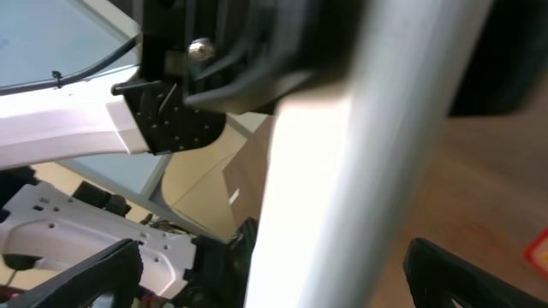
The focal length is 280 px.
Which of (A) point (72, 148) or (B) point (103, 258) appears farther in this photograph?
(A) point (72, 148)

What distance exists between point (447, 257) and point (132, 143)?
0.229 meters

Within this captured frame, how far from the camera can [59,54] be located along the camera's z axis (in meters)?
1.245

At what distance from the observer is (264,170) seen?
70.6cm

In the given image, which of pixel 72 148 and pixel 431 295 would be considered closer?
pixel 431 295

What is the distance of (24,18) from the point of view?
46.61 inches

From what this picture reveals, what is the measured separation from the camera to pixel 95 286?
75mm

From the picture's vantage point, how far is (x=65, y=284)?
0.216 ft

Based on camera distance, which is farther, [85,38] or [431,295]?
[85,38]

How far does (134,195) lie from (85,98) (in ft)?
3.664

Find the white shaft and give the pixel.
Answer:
[343, 171]

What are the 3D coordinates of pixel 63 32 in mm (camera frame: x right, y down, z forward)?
(-940, -553, 1252)

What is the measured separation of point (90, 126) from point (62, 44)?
54.42 inches

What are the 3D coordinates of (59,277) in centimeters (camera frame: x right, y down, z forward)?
(-5.3, 3.0, 6.9)

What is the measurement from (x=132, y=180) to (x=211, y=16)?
4.120 feet

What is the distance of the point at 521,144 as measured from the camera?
0.973 ft

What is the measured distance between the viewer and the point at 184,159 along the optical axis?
124.8 cm

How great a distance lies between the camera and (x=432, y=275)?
0.083 metres
